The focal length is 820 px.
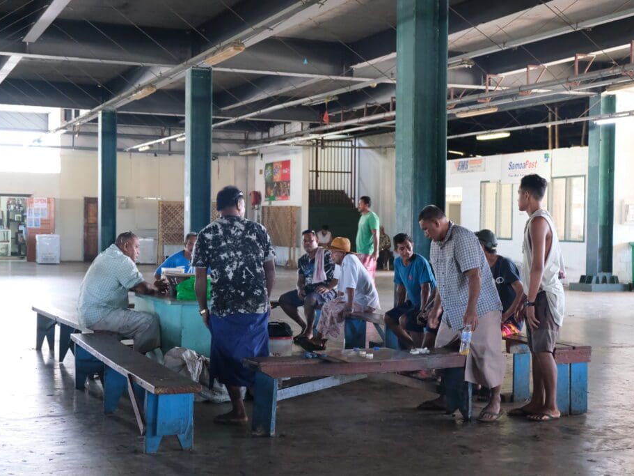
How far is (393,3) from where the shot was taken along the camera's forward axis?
1147cm

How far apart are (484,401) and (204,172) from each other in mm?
8800

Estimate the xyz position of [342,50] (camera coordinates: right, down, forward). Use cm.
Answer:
(45, -326, 1432)

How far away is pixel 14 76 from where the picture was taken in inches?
699

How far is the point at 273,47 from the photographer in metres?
13.8

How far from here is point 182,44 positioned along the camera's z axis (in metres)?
13.6

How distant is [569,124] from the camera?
2188 cm

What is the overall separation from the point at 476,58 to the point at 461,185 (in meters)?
7.43

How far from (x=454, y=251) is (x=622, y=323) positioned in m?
6.93

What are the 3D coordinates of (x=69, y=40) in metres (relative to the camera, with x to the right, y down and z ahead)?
(-3.92, -3.12, 13.01)

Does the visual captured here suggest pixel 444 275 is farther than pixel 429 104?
No

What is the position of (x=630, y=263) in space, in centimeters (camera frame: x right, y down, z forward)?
(661, 53, 1735)

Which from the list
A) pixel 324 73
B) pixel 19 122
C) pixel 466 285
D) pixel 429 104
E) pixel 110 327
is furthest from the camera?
pixel 19 122

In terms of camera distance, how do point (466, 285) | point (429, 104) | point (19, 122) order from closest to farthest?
point (466, 285) → point (429, 104) → point (19, 122)

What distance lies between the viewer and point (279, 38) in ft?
45.2

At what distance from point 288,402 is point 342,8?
7.34 meters

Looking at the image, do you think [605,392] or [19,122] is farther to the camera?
[19,122]

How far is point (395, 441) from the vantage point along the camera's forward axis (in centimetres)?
499

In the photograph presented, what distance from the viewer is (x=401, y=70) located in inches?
324

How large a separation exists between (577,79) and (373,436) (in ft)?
31.8

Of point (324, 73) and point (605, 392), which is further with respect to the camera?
point (324, 73)

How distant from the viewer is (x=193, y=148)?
1407 centimetres

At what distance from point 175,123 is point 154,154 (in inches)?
132
